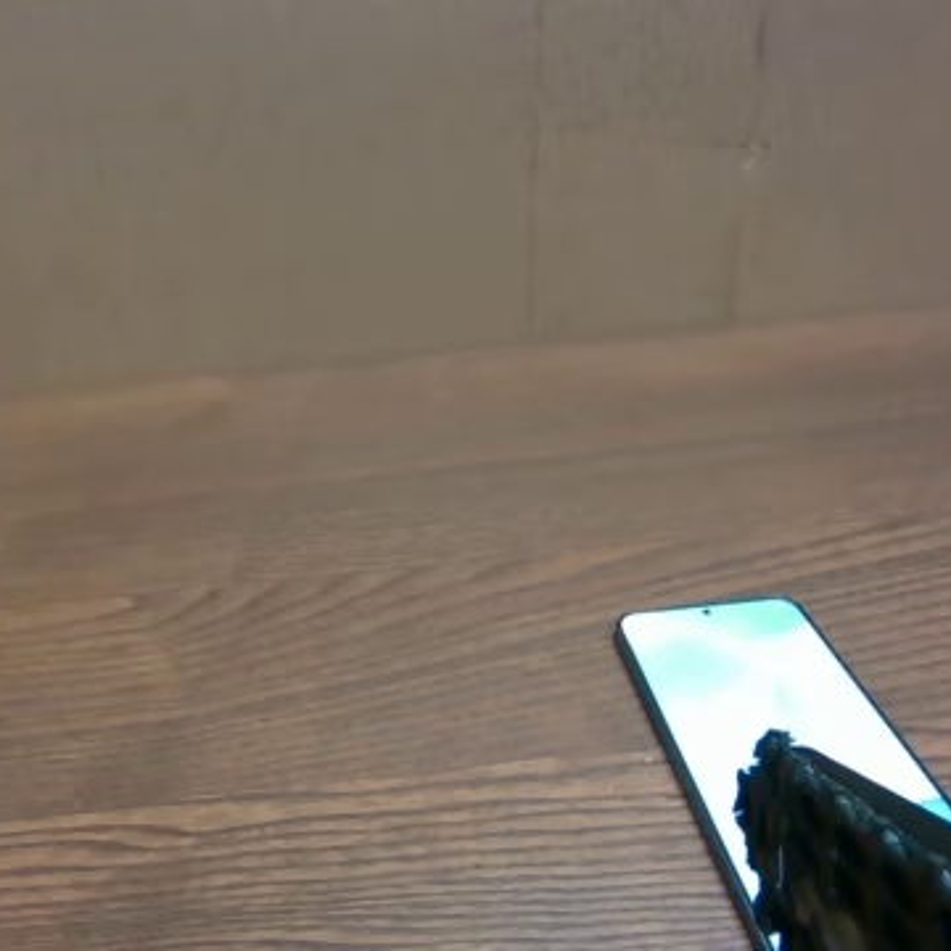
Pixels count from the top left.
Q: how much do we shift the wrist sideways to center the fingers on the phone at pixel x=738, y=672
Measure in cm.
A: 14.8 right
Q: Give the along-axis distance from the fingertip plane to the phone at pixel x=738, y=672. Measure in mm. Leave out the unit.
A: 190
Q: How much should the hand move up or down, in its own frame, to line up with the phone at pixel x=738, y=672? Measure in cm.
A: 13.8 down
